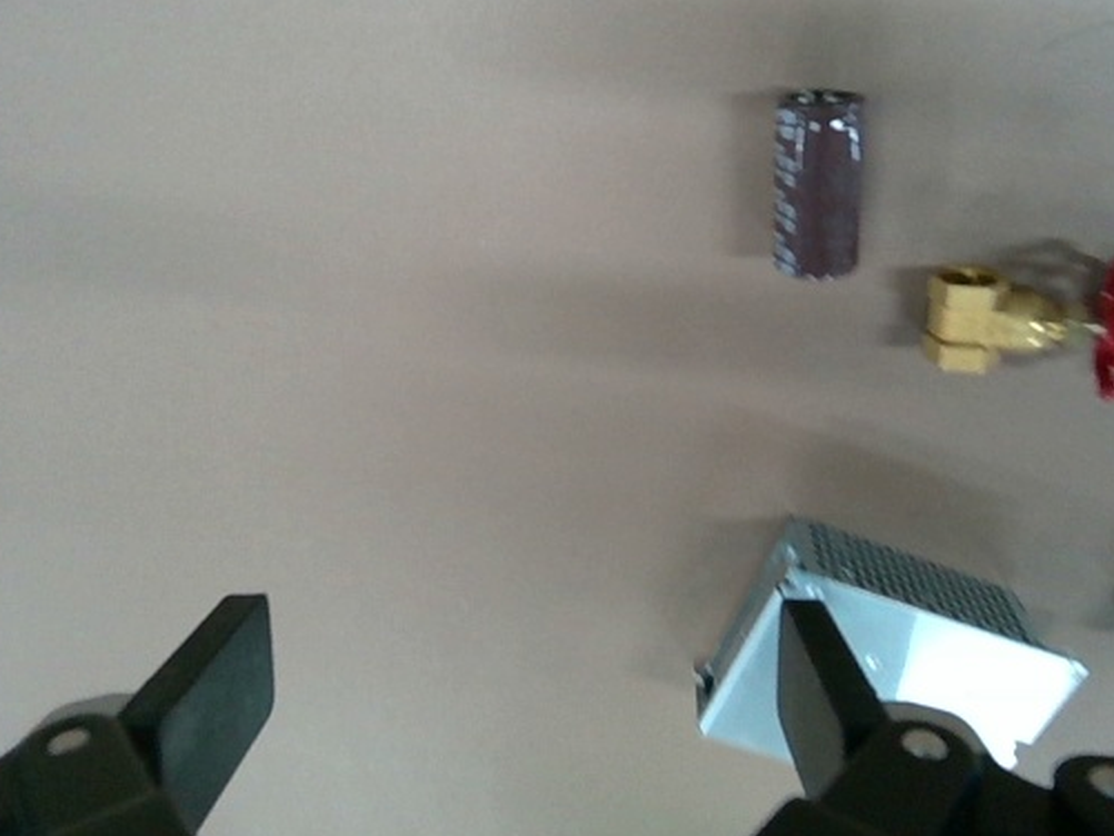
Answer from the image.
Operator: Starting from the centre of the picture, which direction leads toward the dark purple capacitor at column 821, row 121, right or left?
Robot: right
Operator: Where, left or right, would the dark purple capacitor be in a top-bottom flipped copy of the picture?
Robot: right
